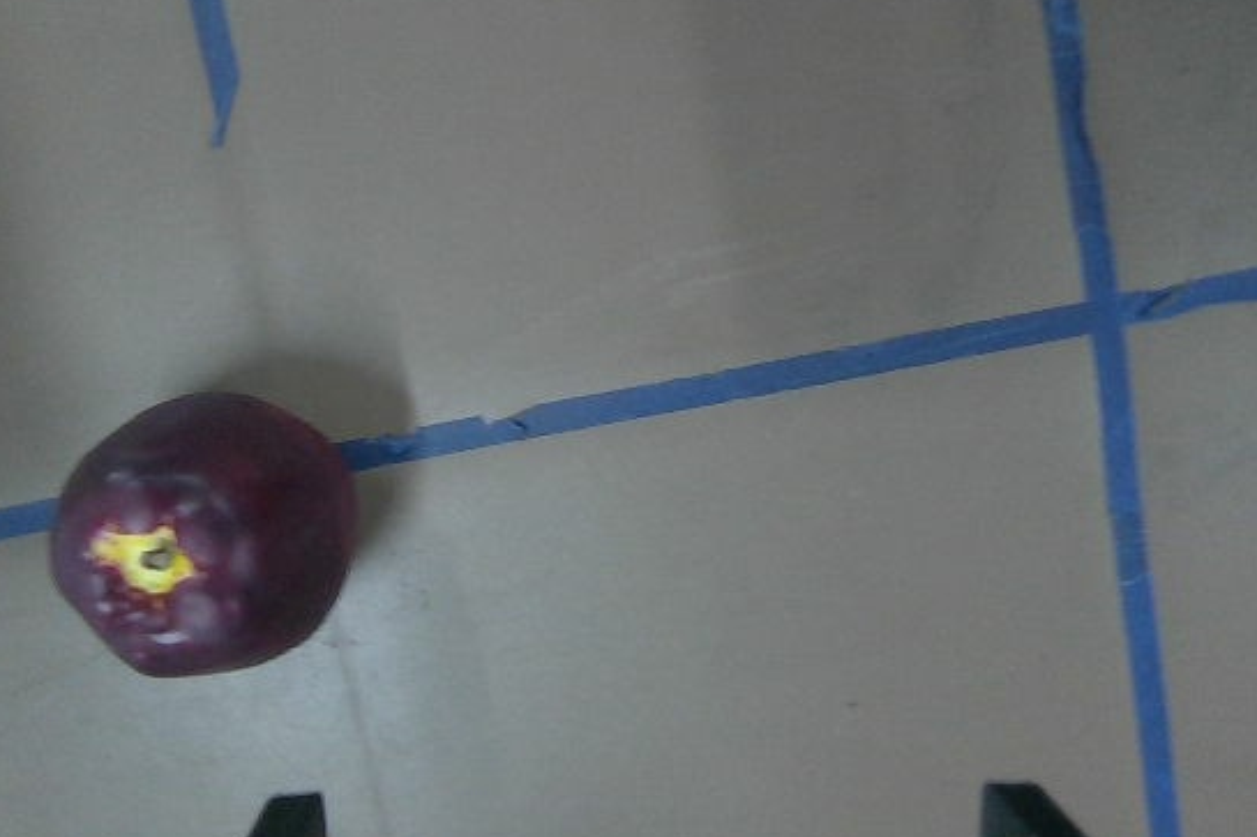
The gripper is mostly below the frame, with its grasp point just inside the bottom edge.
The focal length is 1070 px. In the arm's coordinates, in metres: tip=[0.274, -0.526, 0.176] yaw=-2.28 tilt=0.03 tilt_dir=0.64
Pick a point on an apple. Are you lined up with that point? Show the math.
Apple: pixel (206, 519)
Spot straight below the gripper: (626, 553)
Offset right in the image: about -0.105 m
Offset up in the image: about 0.026 m
Image right, in the arm's axes = (cos(yaw), sin(yaw)) = (cos(-2.28), sin(-2.28)) = (-0.651, -0.759)
Image up, in the arm's axes = (-sin(yaw), cos(yaw)) = (0.759, -0.651)
Move = offset right * image right + offset up * image up = -0.105 * (-0.651, -0.759) + 0.026 * (0.759, -0.651) = (0.088, 0.063) m
Target = tip + move = (0.274, -0.526) + (0.088, 0.063) = (0.362, -0.463) m
Length of the move = sqrt(0.088^2 + 0.063^2) = 0.108 m
Lined up (within 0.02 m)? 0.108 >= 0.02, so no
